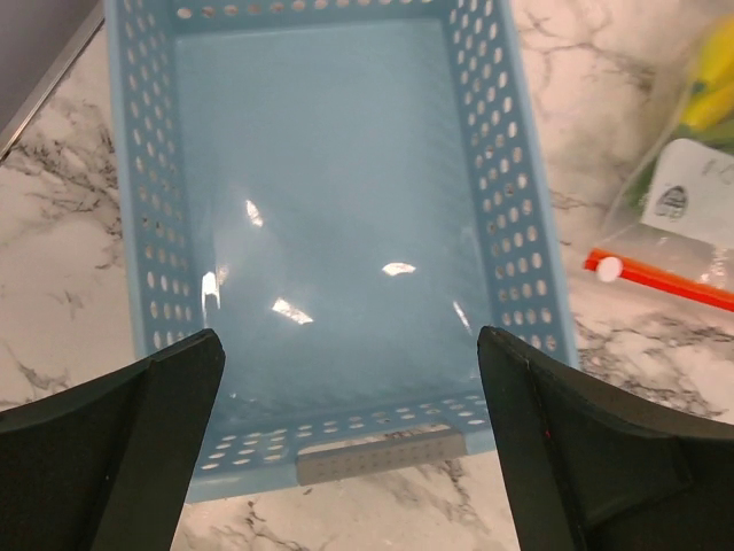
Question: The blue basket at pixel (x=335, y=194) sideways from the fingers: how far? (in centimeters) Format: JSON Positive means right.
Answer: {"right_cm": -1.6}

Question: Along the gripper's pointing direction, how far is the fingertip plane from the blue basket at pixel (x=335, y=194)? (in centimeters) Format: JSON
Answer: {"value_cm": 16.0}

